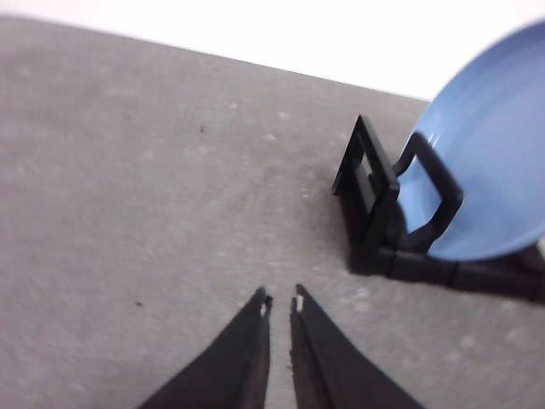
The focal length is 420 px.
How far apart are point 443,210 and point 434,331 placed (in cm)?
8.5

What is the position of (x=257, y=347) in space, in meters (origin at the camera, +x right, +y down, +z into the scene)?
(-0.003, 0.030, 0.089)

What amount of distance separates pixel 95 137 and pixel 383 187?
0.887 ft

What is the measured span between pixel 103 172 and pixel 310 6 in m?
0.46

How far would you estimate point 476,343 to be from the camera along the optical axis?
0.939ft

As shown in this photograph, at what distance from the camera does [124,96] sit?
0.48 m

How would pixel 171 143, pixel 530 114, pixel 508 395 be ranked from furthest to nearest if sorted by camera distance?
1. pixel 171 143
2. pixel 530 114
3. pixel 508 395

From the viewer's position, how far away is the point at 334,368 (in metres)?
0.08

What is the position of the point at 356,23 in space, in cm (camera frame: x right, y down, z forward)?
(13.6, -29.1, 67.3)

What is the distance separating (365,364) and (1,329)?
0.697ft

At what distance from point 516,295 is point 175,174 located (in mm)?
302

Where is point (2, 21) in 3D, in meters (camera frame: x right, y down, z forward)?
(-0.386, -0.261, 0.605)

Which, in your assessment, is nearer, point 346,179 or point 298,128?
point 346,179

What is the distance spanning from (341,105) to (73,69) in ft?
1.19

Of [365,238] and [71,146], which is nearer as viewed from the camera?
[365,238]

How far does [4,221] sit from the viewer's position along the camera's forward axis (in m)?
0.28

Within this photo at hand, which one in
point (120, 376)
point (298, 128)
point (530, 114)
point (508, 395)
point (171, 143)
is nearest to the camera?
point (120, 376)

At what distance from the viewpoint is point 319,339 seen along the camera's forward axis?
0.09 metres

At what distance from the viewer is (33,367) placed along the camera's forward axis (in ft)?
0.68

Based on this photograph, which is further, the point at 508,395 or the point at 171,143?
the point at 171,143

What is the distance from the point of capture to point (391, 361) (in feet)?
0.85

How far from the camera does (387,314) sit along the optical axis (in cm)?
29.1

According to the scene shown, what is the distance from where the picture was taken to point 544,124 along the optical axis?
1.028 feet
